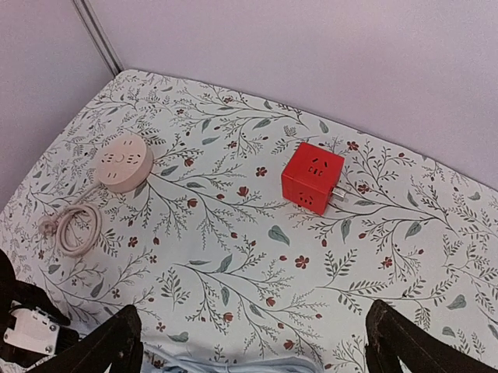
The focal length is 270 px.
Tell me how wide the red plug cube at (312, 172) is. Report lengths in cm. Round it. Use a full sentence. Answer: For the red plug cube at (312, 172), the width is 6 cm.
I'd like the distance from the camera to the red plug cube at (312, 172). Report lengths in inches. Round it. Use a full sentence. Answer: The red plug cube at (312, 172) appears at a camera distance of 12 in.
